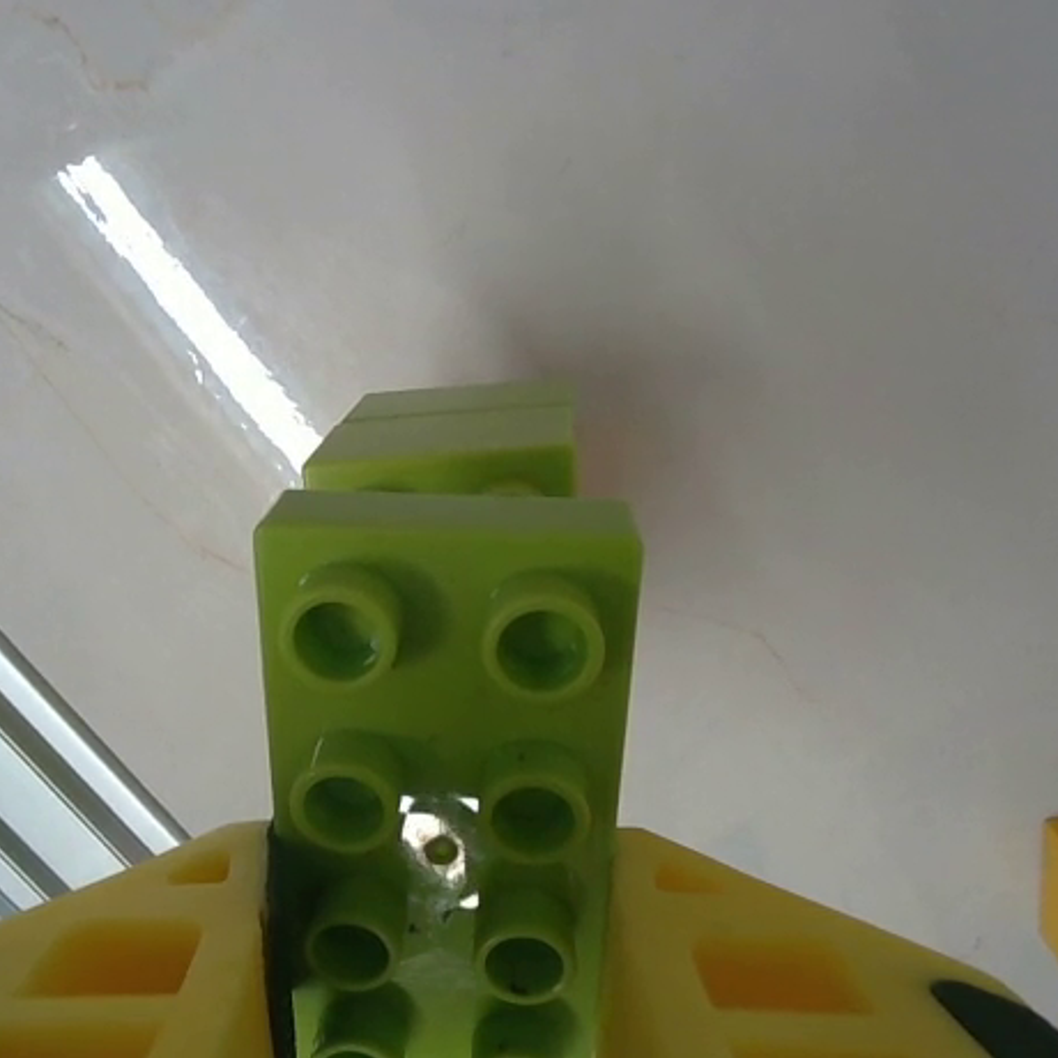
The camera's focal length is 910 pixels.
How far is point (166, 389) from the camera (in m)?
0.19
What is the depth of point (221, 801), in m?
0.22
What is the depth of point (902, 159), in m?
0.15
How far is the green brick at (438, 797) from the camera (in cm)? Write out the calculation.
Real size ≈ 3.1 cm
Edge pixels: (274, 793), (614, 803)
Apparent size = √((614 − 274)² + (803 − 793)²) = 340 px
Distance from the camera = focal length × real size ÷ apparent size = 910 × 3.1 ÷ 340 = 8.3 cm
